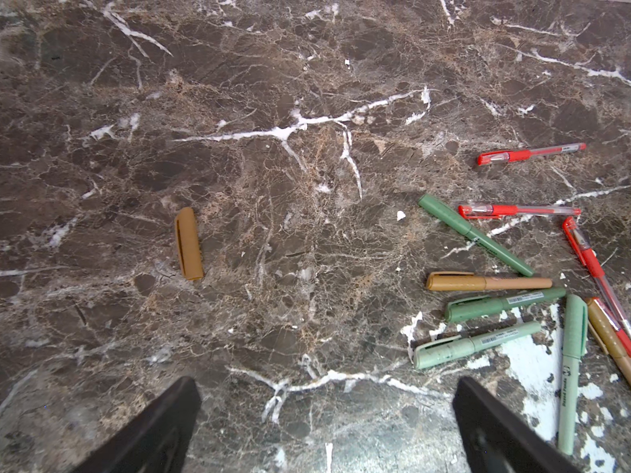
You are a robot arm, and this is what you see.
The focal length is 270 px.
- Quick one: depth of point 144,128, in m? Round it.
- I'd say 0.26 meters.
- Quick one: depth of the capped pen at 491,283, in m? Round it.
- I'd say 0.26 meters.
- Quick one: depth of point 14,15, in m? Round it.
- I'd say 0.26 meters.
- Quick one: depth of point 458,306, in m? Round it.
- I'd say 0.25 meters.
